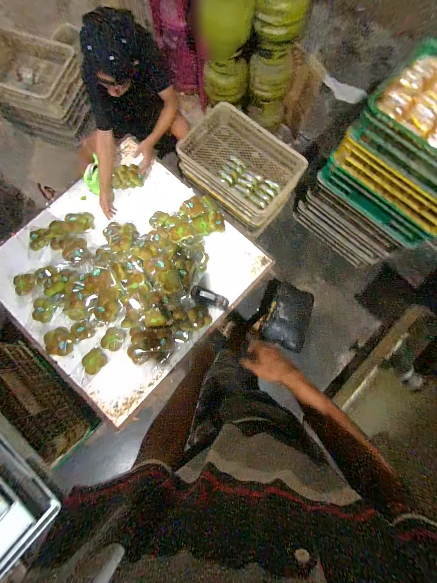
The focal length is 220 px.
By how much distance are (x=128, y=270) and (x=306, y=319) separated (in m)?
0.95

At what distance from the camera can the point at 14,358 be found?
105.5 centimetres

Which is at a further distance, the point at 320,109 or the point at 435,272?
the point at 320,109

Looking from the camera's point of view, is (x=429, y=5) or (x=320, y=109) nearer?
(x=429, y=5)

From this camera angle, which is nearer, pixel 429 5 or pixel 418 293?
pixel 429 5

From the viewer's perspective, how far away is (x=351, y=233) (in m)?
1.38

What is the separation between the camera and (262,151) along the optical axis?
1360 mm

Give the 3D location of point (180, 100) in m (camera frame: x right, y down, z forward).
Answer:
(-0.291, -1.467, 1.720)

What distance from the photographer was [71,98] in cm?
150.8

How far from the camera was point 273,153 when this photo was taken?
1.34 meters

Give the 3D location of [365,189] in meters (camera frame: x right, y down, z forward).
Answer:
(0.705, -0.487, 1.074)

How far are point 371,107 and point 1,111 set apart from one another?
227.9 centimetres

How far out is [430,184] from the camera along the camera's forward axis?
0.90 meters

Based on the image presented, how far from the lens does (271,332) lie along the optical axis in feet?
3.96

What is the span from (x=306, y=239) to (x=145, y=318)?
3.990ft

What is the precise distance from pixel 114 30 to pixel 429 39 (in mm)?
1302

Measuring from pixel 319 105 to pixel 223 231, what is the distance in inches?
42.98

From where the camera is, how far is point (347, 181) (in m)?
1.11

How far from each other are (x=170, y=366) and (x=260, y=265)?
747mm

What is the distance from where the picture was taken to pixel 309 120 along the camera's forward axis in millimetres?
1558

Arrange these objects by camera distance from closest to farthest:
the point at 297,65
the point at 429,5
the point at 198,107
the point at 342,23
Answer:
1. the point at 429,5
2. the point at 342,23
3. the point at 297,65
4. the point at 198,107

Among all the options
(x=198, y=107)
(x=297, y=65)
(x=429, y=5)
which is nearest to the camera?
(x=429, y=5)

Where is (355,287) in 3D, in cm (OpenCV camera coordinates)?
(94.1, -2.5, 154.0)
